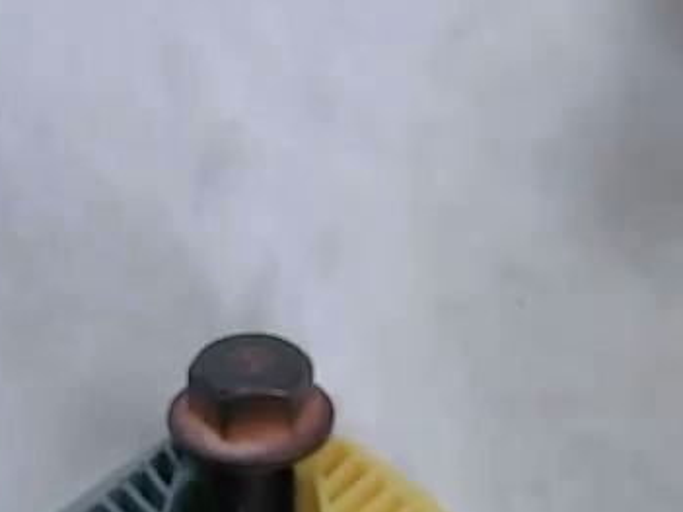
### depth from camera for the surface at 596,339
Give it in meters. No need to be exact. Answer in JSON.
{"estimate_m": 0.16}

### depth from camera for the copper-coloured hex-head flange bolt @ 248,400
Give it in meters. No need to be exact. Answer in JSON.
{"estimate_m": 0.11}

### depth from camera for the surface at 178,271
Give it in meters. No need to be exact. Answer in JSON.
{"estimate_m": 0.15}

